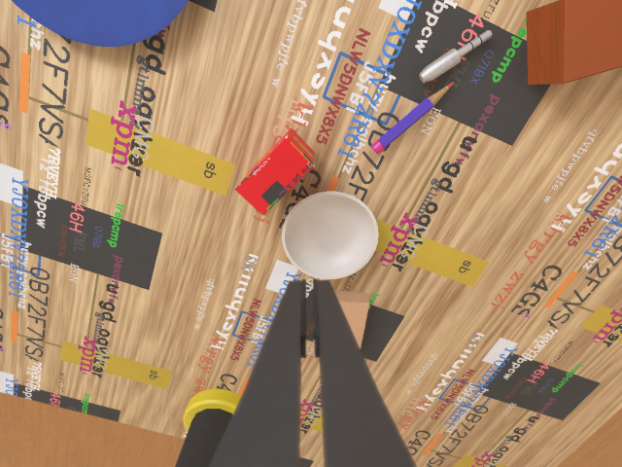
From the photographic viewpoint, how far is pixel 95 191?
13.16 inches

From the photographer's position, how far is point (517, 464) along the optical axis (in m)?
0.51

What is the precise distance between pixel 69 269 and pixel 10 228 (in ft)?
0.23

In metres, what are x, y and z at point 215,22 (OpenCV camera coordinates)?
(-0.080, -0.175, 0.275)

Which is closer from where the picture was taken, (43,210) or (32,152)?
(32,152)

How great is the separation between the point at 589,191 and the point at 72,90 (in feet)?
1.65

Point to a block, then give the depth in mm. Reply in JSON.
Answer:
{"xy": [573, 40], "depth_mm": 238}

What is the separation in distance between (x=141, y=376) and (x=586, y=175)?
56.3 centimetres

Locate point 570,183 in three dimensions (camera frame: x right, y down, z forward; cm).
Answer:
(25.7, -5.0, 32.8)

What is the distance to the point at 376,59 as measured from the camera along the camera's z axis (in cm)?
28.6

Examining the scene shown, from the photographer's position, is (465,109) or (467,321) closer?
(465,109)

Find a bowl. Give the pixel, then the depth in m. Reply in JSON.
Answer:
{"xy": [329, 234], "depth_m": 0.348}

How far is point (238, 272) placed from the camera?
1.219ft

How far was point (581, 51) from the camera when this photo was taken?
24.0 centimetres

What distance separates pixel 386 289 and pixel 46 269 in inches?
15.15

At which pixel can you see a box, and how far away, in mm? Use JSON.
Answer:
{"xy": [277, 172], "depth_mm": 264}

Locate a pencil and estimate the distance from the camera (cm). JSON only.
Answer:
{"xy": [408, 121], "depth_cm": 29.6}

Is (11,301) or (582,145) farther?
(11,301)

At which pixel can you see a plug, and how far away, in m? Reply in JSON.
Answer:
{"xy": [451, 58], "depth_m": 0.274}

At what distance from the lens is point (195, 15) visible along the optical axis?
27.3 cm

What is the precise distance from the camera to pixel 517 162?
1.052 feet

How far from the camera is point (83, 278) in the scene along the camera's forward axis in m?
0.38
